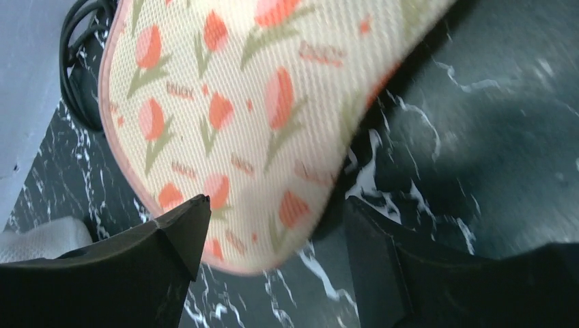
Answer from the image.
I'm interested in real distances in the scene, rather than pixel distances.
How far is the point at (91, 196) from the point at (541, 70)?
Around 41.2 centimetres.
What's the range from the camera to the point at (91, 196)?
Around 34.6 centimetres.
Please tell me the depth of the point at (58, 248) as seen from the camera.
Around 29.1 centimetres.
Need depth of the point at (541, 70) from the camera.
Around 11.7 centimetres.
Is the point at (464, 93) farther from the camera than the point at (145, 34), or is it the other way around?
The point at (145, 34).
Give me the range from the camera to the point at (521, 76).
Around 12.0 centimetres.
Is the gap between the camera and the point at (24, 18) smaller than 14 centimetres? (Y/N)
N.
